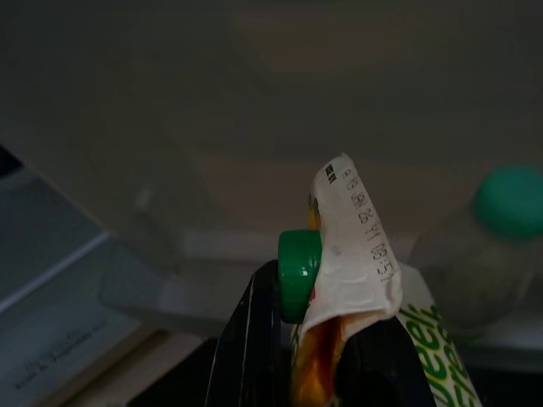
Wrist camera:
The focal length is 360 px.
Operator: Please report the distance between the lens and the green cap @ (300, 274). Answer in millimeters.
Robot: I'd estimate 82 mm.
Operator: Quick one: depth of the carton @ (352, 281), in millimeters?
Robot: Depth: 71 mm.
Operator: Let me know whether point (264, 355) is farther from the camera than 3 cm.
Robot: yes
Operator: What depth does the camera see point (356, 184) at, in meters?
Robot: Point (356, 184) sits about 0.085 m away.
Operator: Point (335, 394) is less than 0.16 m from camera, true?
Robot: yes
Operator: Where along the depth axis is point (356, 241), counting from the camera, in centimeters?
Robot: It's about 7.6 cm away.
